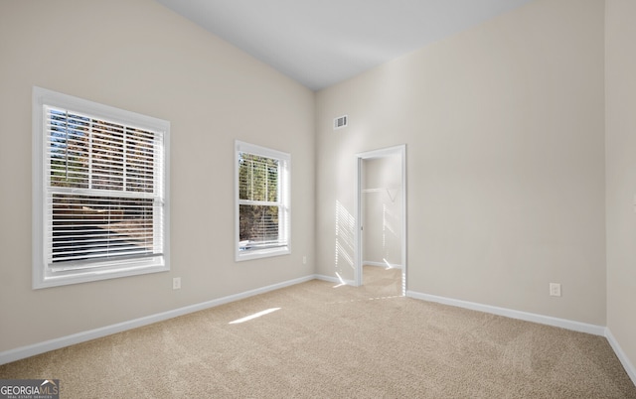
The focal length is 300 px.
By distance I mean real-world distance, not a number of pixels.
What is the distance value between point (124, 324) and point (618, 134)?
458cm

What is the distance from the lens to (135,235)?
3.01 m

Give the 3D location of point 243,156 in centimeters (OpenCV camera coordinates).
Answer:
(-102, -59, 407)

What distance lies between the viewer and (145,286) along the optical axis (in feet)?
9.87

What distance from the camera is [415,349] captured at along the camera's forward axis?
2.44 meters

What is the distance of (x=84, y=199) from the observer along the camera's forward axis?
2.66 m

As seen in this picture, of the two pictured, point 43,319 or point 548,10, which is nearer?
point 43,319

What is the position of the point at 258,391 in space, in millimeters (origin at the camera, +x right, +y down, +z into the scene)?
(-375, 1219, 1878)

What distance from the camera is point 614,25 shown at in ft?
8.02

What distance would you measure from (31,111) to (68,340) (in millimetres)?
1901

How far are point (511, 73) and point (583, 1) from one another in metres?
0.78

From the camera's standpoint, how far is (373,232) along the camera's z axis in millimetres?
6477

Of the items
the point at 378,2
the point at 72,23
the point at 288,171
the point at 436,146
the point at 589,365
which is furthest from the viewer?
the point at 288,171

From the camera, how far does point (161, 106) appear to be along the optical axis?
317 centimetres

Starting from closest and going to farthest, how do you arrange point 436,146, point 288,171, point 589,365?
point 589,365 → point 436,146 → point 288,171

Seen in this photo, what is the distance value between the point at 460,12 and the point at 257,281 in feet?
13.5

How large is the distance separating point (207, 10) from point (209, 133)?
1.32 meters

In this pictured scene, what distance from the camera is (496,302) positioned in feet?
10.8

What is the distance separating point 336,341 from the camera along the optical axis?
2602mm

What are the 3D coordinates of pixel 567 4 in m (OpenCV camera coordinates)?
(2.45, -1.91, 2.90)

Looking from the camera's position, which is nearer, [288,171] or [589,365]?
[589,365]

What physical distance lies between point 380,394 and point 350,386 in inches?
7.7
